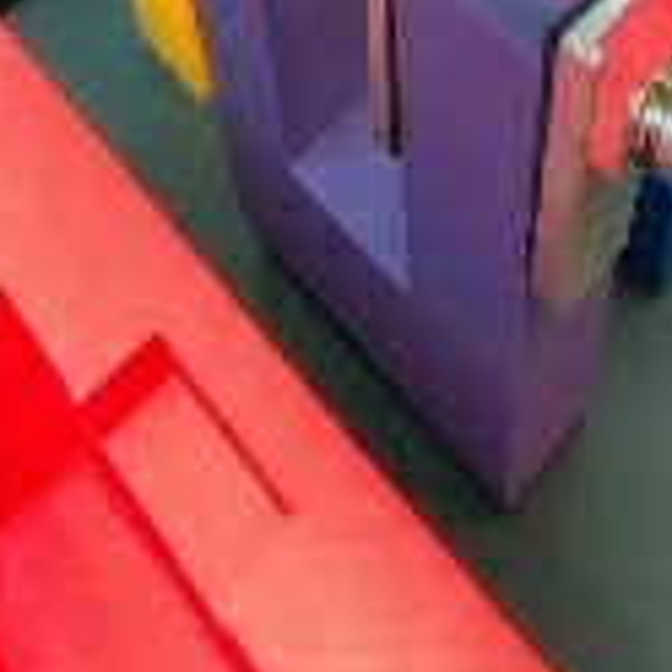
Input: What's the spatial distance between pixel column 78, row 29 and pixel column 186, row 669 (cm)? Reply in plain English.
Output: A straight line from pixel column 78, row 29 to pixel column 186, row 669 would be 19.1 cm long.
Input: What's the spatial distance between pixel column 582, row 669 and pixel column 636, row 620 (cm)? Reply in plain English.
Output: A straight line from pixel column 582, row 669 to pixel column 636, row 620 would be 1.5 cm long.
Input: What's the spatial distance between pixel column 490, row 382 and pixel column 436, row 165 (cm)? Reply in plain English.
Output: A straight line from pixel column 490, row 382 to pixel column 436, row 165 would be 4.0 cm long.
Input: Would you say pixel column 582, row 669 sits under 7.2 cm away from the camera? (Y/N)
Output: N
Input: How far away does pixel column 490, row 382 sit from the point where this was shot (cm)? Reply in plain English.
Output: Measured from the camera, pixel column 490, row 382 is 17.5 cm away.
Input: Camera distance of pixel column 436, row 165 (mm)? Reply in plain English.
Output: Pixel column 436, row 165 lies at roughly 154 mm from the camera.
